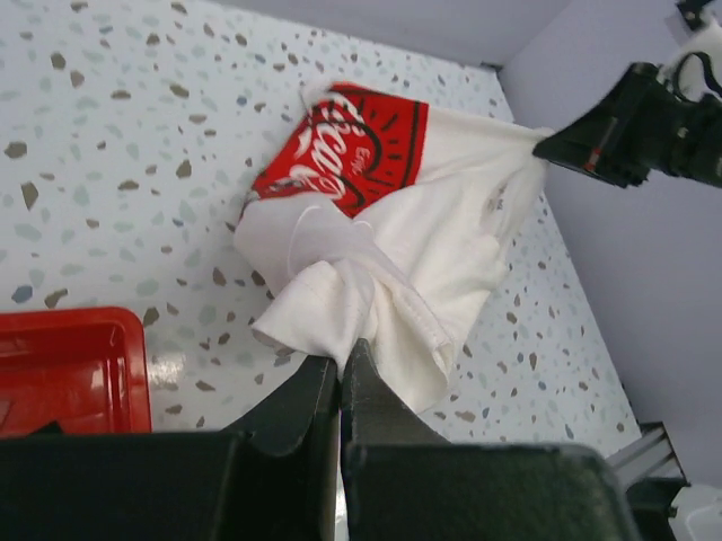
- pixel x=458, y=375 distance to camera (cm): 54.5
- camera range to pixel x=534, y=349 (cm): 63.3
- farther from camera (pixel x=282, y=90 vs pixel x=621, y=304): pixel x=621, y=304
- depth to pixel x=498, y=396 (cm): 56.6
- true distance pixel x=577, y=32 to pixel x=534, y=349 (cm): 58.4
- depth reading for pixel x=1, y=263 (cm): 35.0
